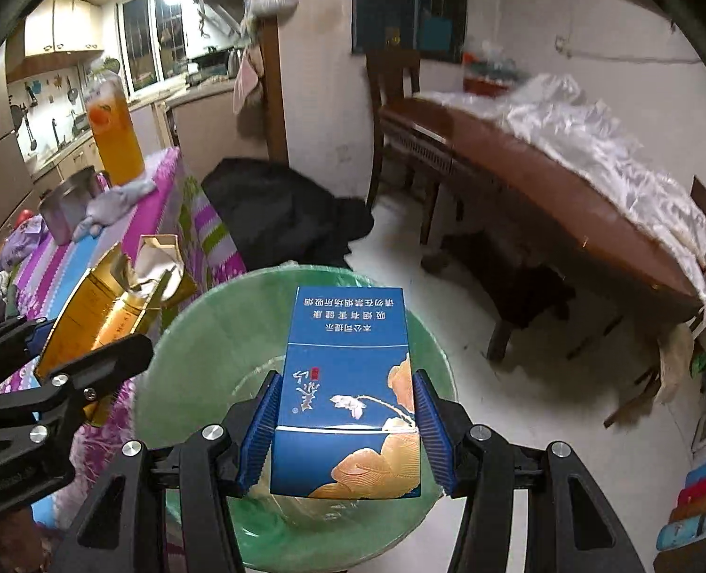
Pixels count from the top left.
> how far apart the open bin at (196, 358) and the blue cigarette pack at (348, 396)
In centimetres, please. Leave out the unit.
20.5
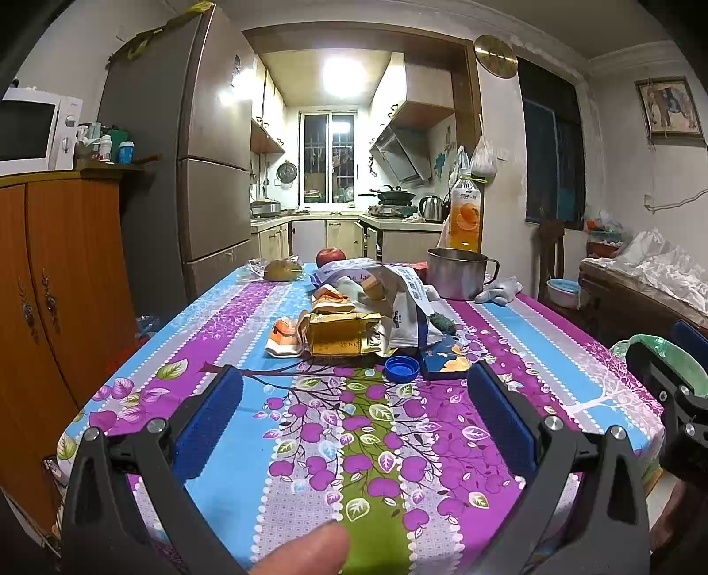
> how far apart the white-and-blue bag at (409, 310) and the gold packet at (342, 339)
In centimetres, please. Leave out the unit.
8.7
